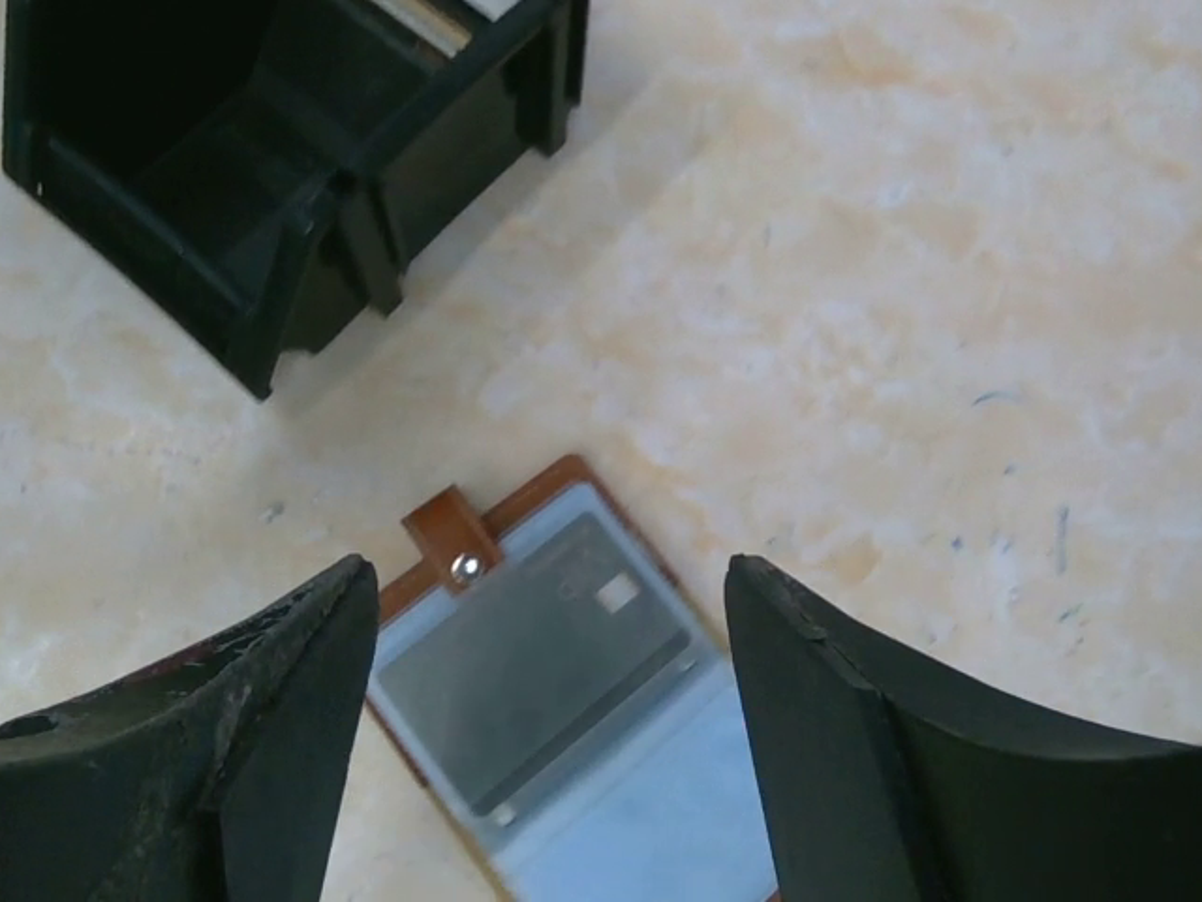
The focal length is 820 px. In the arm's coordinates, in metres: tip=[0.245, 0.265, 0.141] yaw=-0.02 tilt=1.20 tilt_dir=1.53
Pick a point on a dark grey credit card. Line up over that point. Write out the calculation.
Dark grey credit card: pixel (562, 634)
Going straight down, the gripper lands at: (541, 640)
Offset right in the picture ≈ 0.007 m
Offset up in the picture ≈ 0.002 m
Picture right, in the arm's axes = (cos(yaw), sin(yaw)) = (cos(-0.02), sin(-0.02)) = (1.000, -0.020)
Picture up, in the arm's axes = (-sin(yaw), cos(yaw)) = (0.020, 1.000)
Move = offset right · picture right + offset up · picture up = 0.007 · (1.000, -0.020) + 0.002 · (0.020, 1.000) = (0.007, 0.002) m
Target = tip + move = (0.245, 0.265) + (0.007, 0.002) = (0.252, 0.267) m
Distance to move = √(0.007² + 0.002²) = 0.007 m
Lined up already (within 0.02 m)? 0.007 < 0.02, so yes
